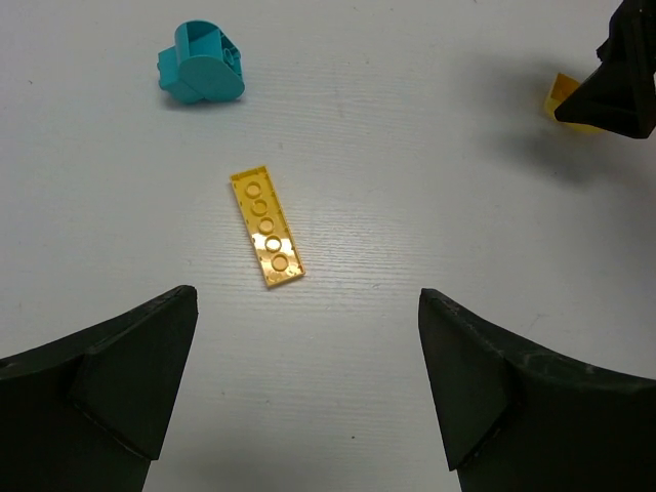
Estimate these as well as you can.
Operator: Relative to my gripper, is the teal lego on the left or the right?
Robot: Easy: left.
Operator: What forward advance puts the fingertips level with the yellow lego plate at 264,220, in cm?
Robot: Approximately 14.3 cm.
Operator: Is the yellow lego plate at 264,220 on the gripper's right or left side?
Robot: For the yellow lego plate at 264,220, it's left.
